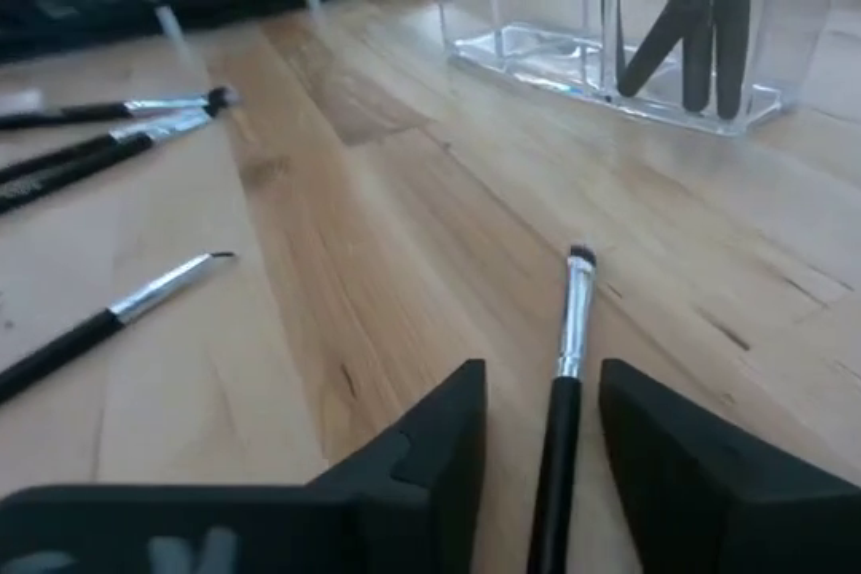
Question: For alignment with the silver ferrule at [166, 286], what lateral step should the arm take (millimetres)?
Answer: 115 to the left

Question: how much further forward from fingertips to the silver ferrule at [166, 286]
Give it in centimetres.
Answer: 5.7

